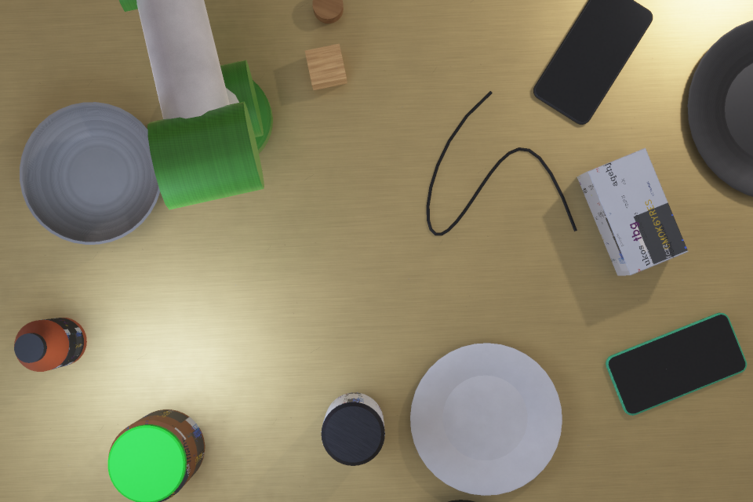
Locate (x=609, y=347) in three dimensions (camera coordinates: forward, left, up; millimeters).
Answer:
(1462, -263, -108)

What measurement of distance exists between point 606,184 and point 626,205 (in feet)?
0.102

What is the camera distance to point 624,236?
139.0 cm

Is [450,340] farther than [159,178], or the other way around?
[450,340]

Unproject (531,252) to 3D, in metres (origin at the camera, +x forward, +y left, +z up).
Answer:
(1.463, -0.175, -0.001)

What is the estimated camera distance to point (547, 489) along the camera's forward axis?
4.781ft

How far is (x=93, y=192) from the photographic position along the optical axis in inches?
57.39

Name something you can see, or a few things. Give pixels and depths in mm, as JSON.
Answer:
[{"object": "plate", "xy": [485, 419], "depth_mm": 1455}]

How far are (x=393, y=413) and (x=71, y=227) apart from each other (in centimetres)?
41.5

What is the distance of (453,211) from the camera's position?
1.464 metres

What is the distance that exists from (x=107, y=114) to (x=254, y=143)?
1.071 ft

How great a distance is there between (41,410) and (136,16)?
1.499ft

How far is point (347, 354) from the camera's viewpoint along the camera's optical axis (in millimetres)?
1459

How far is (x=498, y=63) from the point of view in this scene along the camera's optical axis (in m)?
1.468

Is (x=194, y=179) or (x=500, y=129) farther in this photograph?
(x=500, y=129)

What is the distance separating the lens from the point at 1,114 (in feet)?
4.800

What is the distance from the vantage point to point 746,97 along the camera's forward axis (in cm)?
146.5
